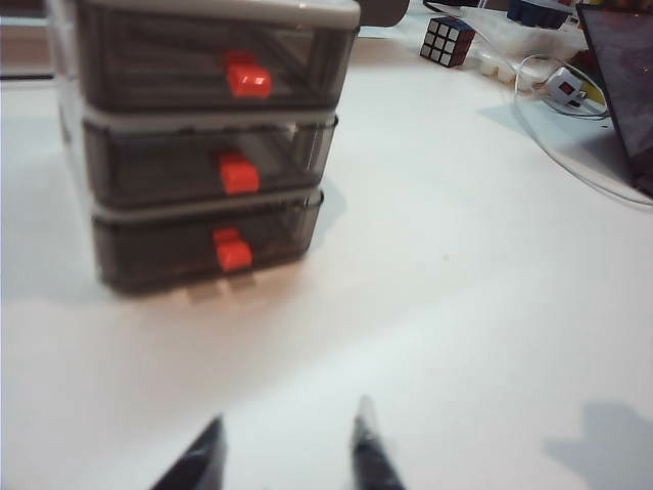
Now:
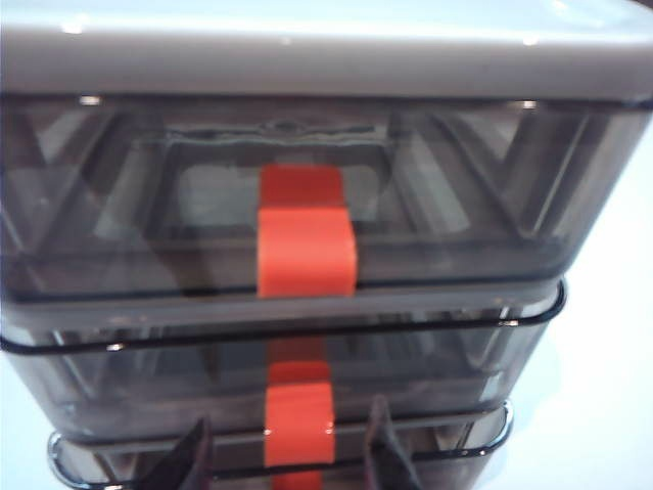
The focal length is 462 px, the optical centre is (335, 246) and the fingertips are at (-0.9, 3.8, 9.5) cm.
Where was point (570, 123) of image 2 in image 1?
[332, 36]
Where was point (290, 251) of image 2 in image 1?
[246, 83]
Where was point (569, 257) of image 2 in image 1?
[336, 101]
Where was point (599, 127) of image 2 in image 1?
[342, 39]
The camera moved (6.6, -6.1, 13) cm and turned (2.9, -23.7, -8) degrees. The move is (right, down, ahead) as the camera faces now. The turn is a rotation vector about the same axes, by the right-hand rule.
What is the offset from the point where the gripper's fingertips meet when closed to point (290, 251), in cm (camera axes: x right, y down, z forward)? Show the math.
In image 1: (246, 83)
Lens distortion: small
Corrected for the turn = (246, 83) rotated by (-2.9, 23.7, 8) degrees = (462, 109)
Shift in x = 462 - 290 = 172 px
Pixels from centre = 462 - 335 = 127 px
Depth = (focal length * move right - pixels from centre * move ahead) / shift = (462 * 6.6 - 127 * 13) / 172 = (3049.2 - 1651) / 172 = 1398.2 / 172 = 8.1 cm
Right of the camera = (x - centre x) * depth / focal length = (290 - 335) * 8.1 / 462 = -0.8 cm
Down from the camera = (y - centre y) * depth / focal length = (251 - 246) * 8.1 / 462 = 0.1 cm
Offset = (right, down, depth) - fingertips = (-0.8, 0.1, 8.1) - (-0.9, 3.8, 9.5) = (0.1, -3.7, -1.4) cm
Would the fingertips close on that exact spot? no
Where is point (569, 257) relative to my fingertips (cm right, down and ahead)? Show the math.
In image 1: (336, 101)
Lens distortion: small
Corrected for the turn = (336, 101) rotated by (-2.9, 23.7, 8) degrees = (558, 129)
Shift in y = 129 - 257 = -128 px
Pixels from centre = 129 - 246 = -117 px
Depth = (focal length * move down - pixels from centre * move ahead) / shift = (462 * (-6.1) - (-117) * 13) / (-128) = (-2818.2 - (-1521)) / (-128) = -1297.2 / (-128) = 10.1 cm
Right of the camera = (x - centre x) * depth / focal length = (569 - 335) * 10.1 / 462 = 5.1 cm
Down from the camera = (y - centre y) * depth / focal length = (257 - 246) * 10.1 / 462 = 0.2 cm
Offset = (right, down, depth) - fingertips = (5.1, 0.2, 10.1) - (-0.9, 3.8, 9.5) = (6.0, -3.6, 0.6) cm
Would the fingertips close on that exact spot? no
